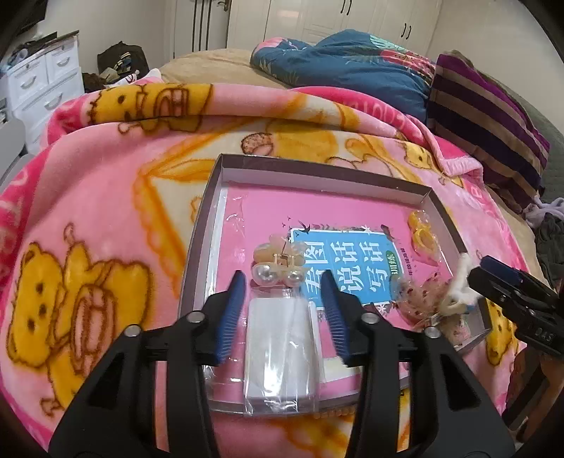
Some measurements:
The depth of the spot at (308,330) is twelve centimetres.
Seen from the camera, the spot at (329,80) lies at a depth of forty-six centimetres.
The z-distance from the camera to the spot at (239,222) is twenty-one centimetres.
The camera sees the spot at (130,272) at a depth of sixteen centimetres.
The camera sees the spot at (170,286) at a depth of sixteen centimetres.
The spot at (351,321) appears at a camera distance of eight centimetres.
